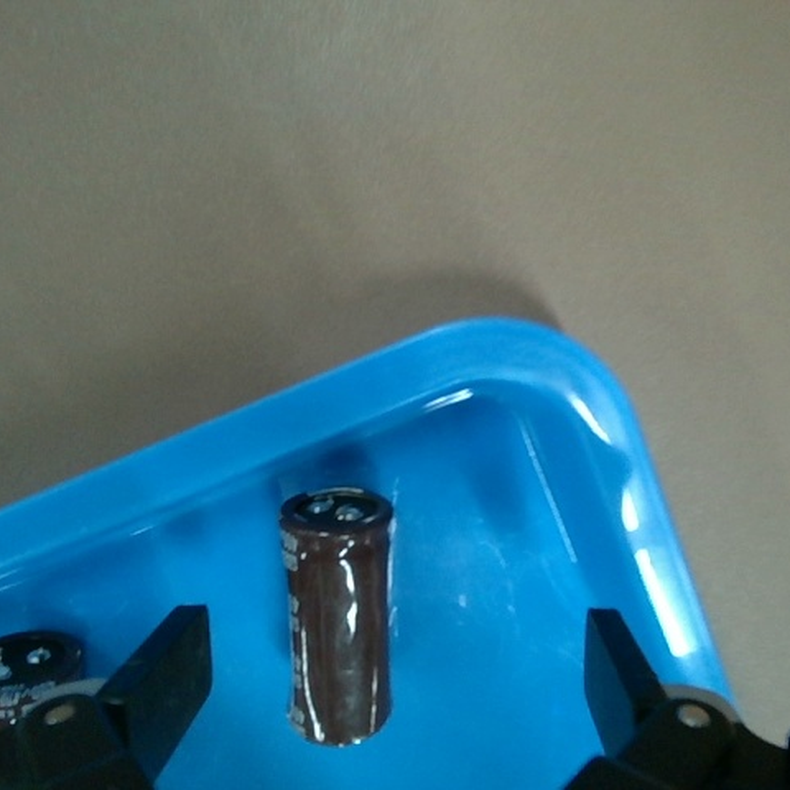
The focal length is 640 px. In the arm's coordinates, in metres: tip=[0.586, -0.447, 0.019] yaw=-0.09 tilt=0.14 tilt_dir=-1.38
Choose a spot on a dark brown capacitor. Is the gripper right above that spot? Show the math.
Dark brown capacitor: pixel (336, 527)
Spot straight below the gripper: (399, 597)
Error right in the picture ≈ -0.014 m
Error up in the picture ≈ 0.033 m
Picture right, in the arm's axes = (cos(yaw), sin(yaw)) = (cos(-0.09), sin(-0.09)) = (0.996, -0.090)
Picture up, in the arm's axes = (-sin(yaw), cos(yaw)) = (0.090, 0.996)
Move = error right × picture right + error up × picture up = -0.014 × (0.996, -0.090) + 0.033 × (0.090, 0.996) = (-0.011, 0.034) m
New position = tip + move = (0.586, -0.447) + (-0.011, 0.034) = (0.575, -0.413) m
Distance to move = √((-0.011)² + 0.034²) = 0.036 m
Lined up (within 0.02 m)? 0.036 ≥ 0.02, so no
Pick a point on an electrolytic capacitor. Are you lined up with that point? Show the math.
Electrolytic capacitor: pixel (10, 673)
Spot straight below the gripper: (399, 597)
Error right in the picture ≈ -0.103 m
Error up in the picture ≈ -0.008 m
Picture right, in the arm's axes = (cos(yaw), sin(yaw)) = (cos(-0.09), sin(-0.09)) = (0.996, -0.090)
Picture up, in the arm's axes = (-sin(yaw), cos(yaw)) = (0.090, 0.996)
Move = error right × picture right + error up × picture up = -0.103 × (0.996, -0.090) + (-0.008) × (0.090, 0.996) = (-0.103, 0.001) m
New position = tip + move = (0.586, -0.447) + (-0.103, 0.001) = (0.483, -0.446) m
Distance to move = √((-0.103)² + 0.001²) = 0.103 m
Lined up (within 0.02 m)? 0.103 ≥ 0.02, so no
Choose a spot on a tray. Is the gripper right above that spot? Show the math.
Tray: pixel (496, 435)
Spot straight below the gripper: (399, 597)
Error right in the picture ≈ 0.028 m
Error up in the picture ≈ 0.049 m
Picture right, in the arm's axes = (cos(yaw), sin(yaw)) = (cos(-0.09), sin(-0.09)) = (0.996, -0.090)
Picture up, in the arm's axes = (-sin(yaw), cos(yaw)) = (0.090, 0.996)
Move = error right × picture right + error up × picture up = 0.028 × (0.996, -0.090) + 0.049 × (0.090, 0.996) = (0.032, 0.046) m
New position = tip + move = (0.586, -0.447) + (0.032, 0.046) = (0.618, -0.401) m
Distance to move = √(0.032² + 0.046²) = 0.056 m
Lined up (within 0.02 m)? 0.056 ≥ 0.02, so no
